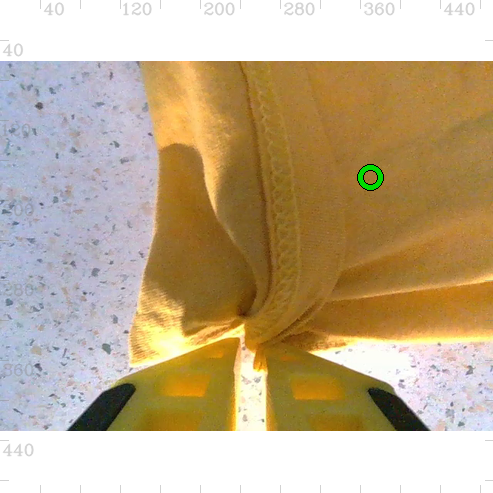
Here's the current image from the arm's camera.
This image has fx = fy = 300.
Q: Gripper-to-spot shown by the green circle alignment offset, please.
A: 3.7 cm to the right, 4.9 cm up
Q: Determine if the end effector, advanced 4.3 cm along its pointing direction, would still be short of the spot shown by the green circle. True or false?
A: false
